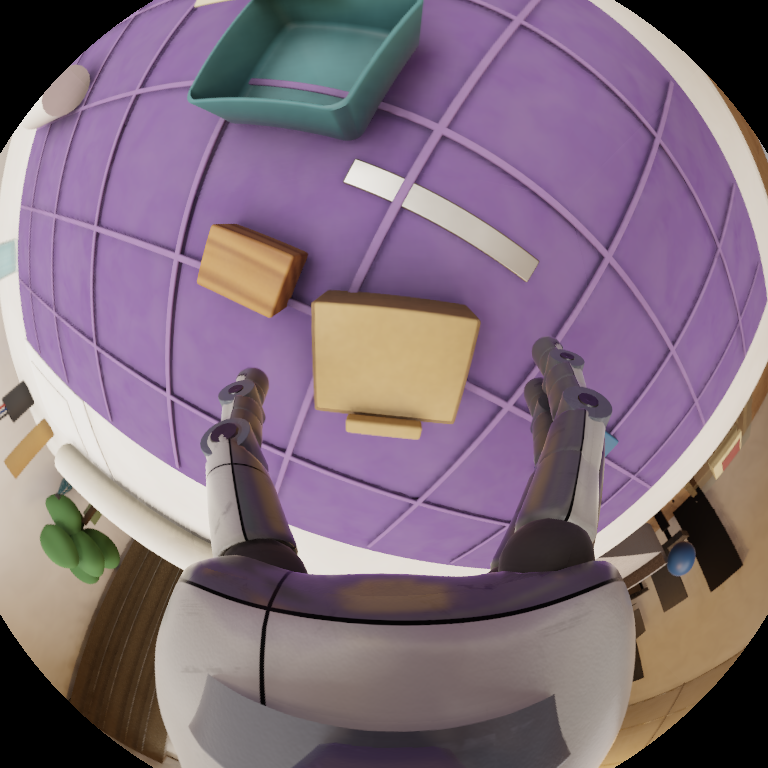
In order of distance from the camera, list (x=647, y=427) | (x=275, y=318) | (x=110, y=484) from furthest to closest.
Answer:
(x=110, y=484) → (x=647, y=427) → (x=275, y=318)

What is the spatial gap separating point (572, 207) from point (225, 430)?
0.225 meters

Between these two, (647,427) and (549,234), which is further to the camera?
(647,427)

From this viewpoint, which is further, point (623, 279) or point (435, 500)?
point (435, 500)

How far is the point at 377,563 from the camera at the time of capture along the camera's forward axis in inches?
15.32

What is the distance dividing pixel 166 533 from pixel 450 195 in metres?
0.701

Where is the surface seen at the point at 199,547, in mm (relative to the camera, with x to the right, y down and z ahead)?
(-388, 344, 401)

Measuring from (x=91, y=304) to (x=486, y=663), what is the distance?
1.233 feet

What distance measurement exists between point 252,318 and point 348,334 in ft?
0.282

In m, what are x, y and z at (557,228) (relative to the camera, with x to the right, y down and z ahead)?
(0.112, -0.101, 0.129)

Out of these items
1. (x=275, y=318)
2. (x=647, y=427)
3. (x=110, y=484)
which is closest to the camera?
(x=275, y=318)

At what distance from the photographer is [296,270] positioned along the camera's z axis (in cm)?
14.4

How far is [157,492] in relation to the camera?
1.171 ft

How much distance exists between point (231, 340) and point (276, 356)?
40mm

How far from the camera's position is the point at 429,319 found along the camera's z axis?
0.432ft

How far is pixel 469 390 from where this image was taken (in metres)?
0.189

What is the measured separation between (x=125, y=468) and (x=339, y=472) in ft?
1.578

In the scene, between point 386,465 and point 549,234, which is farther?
point 386,465

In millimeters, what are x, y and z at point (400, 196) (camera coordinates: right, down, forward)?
(9, -106, 127)

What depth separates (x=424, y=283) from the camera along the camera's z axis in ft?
0.516

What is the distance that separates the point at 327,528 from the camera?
0.309 metres

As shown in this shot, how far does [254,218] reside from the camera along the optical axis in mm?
137

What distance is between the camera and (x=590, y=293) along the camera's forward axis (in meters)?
0.143
